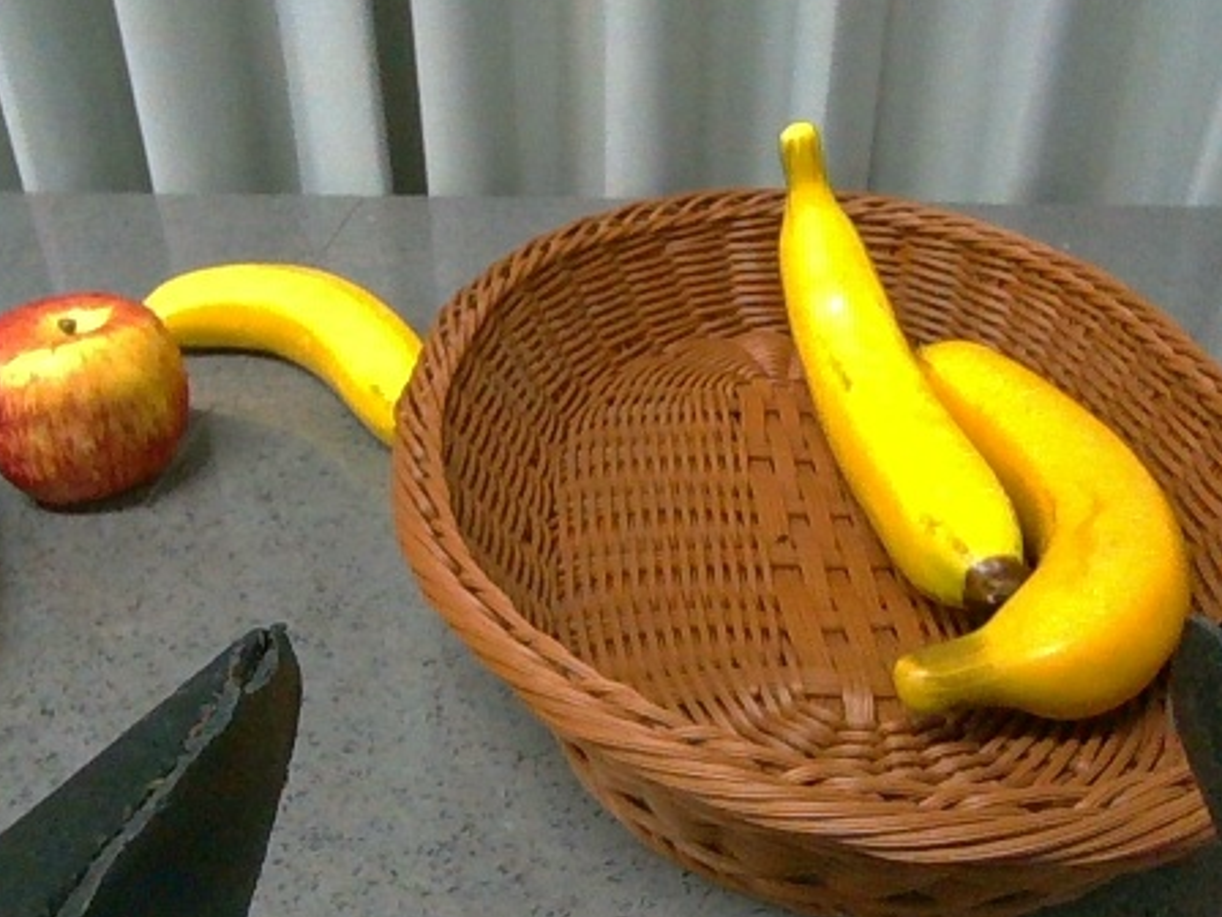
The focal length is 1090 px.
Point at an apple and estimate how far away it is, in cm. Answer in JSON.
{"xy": [77, 380], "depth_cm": 35.7}
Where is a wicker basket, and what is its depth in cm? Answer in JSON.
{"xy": [628, 522], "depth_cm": 35.3}
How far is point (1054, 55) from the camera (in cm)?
64.4
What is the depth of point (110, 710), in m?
0.30
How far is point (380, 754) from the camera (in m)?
0.29
